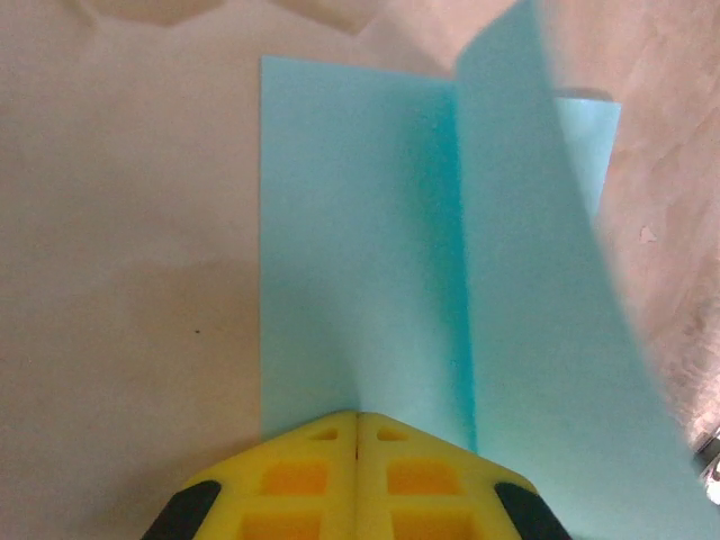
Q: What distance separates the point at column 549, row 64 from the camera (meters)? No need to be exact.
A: The depth is 0.09 meters.
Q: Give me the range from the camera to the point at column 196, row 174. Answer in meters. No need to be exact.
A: Around 0.06 meters.
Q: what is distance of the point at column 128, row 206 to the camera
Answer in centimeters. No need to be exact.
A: The point at column 128, row 206 sits about 5 centimeters away.
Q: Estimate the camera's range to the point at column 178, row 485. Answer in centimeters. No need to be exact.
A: I'd say 7 centimeters.
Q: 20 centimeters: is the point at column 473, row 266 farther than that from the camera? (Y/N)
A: N
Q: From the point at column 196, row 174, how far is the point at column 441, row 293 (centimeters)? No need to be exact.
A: ~6 centimeters
